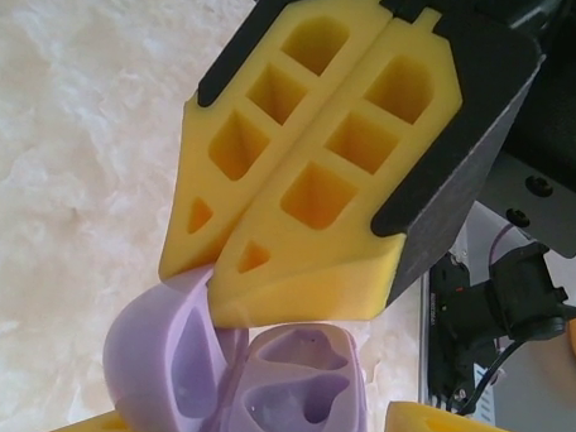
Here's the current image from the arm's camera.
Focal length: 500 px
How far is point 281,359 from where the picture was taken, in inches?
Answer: Roughly 3.5 in from the viewpoint.
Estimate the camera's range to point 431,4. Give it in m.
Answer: Estimated at 0.087 m.
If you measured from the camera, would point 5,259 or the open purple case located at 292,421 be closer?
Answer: It's the open purple case located at 292,421.
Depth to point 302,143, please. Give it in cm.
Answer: It's 8.8 cm away.
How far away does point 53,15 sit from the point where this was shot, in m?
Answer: It's roughly 0.387 m from the lens.
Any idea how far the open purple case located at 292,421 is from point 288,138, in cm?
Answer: Around 4.8 cm, point to point.
